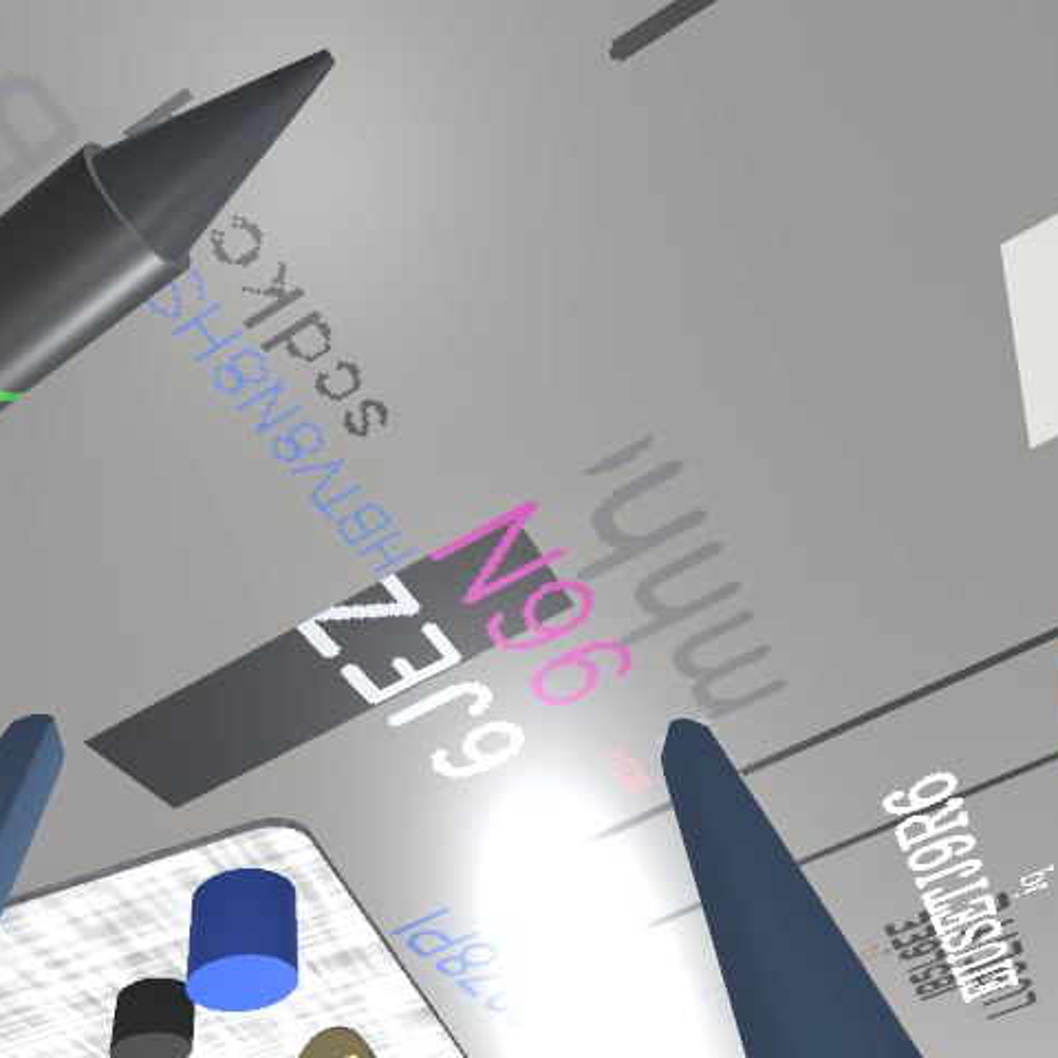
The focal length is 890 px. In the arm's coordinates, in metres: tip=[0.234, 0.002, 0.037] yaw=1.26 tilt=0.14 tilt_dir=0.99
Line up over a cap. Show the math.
Cap: pixel (243, 942)
Where the gripper would land: (343, 559)
Offset right in the picture ≈ -0.022 m
Offset up in the picture ≈ -0.073 m
Picture right, in the arm's axes = (cos(yaw), sin(yaw)) = (cos(1.26), sin(1.26)) = (0.306, 0.952)
Picture up, in the arm's axes = (-sin(yaw), cos(yaw)) = (-0.952, 0.306)
Move = offset right × picture right + offset up × picture up = -0.022 × (0.306, 0.952) + (-0.073) × (-0.952, 0.306) = (0.063, -0.043) m
Target = tip + move = (0.234, 0.002) + (0.063, -0.043) = (0.297, -0.041) m
Length of the move = √(0.063² + (-0.043)²) = 0.076 m
Lined up already (within 0.02 m)? 0.076 ≥ 0.02, so no
